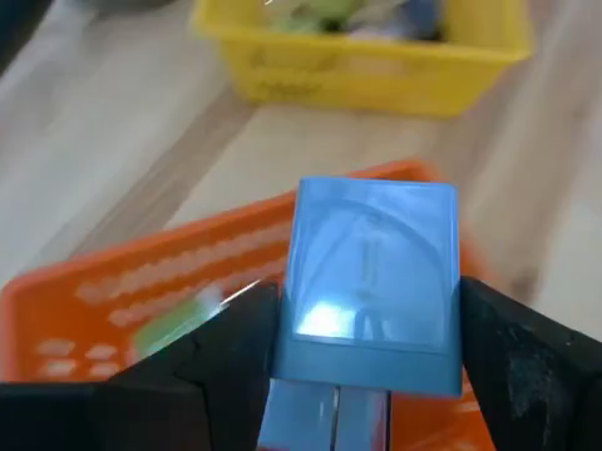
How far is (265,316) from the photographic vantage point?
0.088 m

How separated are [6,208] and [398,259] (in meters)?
0.204

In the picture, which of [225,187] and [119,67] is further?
[119,67]

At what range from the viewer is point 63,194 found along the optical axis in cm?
21.5

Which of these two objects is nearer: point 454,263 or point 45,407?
point 45,407

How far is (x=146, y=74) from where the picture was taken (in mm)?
249

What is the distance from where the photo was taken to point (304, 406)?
10.0 cm

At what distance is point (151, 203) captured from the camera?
0.212 m

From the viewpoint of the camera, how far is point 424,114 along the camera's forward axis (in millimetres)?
225

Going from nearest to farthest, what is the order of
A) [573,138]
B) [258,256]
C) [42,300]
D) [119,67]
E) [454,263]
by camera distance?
[454,263], [42,300], [258,256], [573,138], [119,67]

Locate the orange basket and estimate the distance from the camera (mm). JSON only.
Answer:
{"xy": [92, 301], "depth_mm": 150}

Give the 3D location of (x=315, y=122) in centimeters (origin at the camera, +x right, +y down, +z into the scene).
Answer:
(0.9, -5.9, 23.2)

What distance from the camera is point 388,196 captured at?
0.354ft

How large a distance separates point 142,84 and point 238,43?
86 millimetres

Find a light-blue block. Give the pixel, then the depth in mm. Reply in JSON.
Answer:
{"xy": [370, 278], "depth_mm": 99}

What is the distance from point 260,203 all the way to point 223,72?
13.5 centimetres

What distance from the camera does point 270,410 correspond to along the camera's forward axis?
0.331ft

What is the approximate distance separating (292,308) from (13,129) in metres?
0.218

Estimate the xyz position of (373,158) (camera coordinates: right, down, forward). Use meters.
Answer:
(0.040, -0.037, 0.221)
